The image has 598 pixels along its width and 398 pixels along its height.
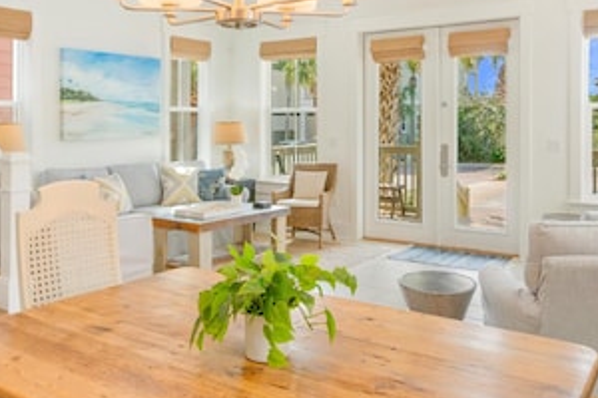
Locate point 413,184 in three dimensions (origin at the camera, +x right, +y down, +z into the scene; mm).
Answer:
(1262, -173, 6382)

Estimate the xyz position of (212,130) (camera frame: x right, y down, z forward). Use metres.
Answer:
(-1.04, -0.87, 7.41)

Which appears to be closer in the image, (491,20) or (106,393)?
(106,393)

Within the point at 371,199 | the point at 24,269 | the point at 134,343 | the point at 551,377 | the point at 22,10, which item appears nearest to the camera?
the point at 551,377

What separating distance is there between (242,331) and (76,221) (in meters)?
0.96

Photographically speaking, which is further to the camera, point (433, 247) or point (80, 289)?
point (433, 247)

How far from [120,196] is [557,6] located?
424 cm

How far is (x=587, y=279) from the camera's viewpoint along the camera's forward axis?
2.33m

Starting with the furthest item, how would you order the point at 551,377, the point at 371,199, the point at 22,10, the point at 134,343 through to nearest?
the point at 371,199, the point at 22,10, the point at 134,343, the point at 551,377

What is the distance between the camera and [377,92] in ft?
21.4

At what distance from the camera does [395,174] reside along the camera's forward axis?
6526 mm

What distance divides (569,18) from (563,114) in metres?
0.87

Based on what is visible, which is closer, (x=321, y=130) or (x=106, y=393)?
(x=106, y=393)

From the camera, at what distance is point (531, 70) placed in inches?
209

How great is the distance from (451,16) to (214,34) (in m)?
3.02

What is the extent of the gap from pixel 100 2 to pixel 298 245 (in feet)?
10.5

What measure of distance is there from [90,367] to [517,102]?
4.88 metres

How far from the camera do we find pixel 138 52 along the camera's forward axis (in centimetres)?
640

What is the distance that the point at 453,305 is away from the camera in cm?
319

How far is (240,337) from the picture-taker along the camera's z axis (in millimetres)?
1703

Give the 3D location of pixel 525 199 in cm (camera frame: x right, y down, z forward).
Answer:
(215, 0, 546)

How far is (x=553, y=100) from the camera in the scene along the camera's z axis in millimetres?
5219

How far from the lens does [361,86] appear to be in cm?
654
